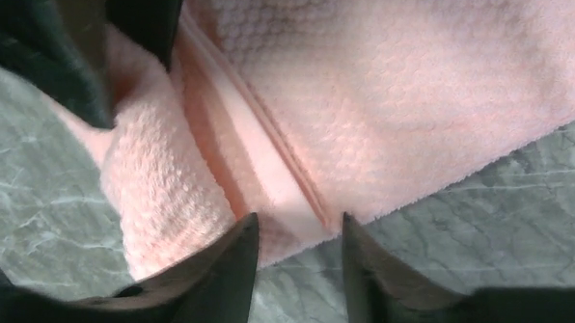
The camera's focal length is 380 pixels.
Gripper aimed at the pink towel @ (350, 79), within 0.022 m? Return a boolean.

False

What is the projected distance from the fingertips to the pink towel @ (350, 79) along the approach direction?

Roughly 1.3 in ahead of the tips.

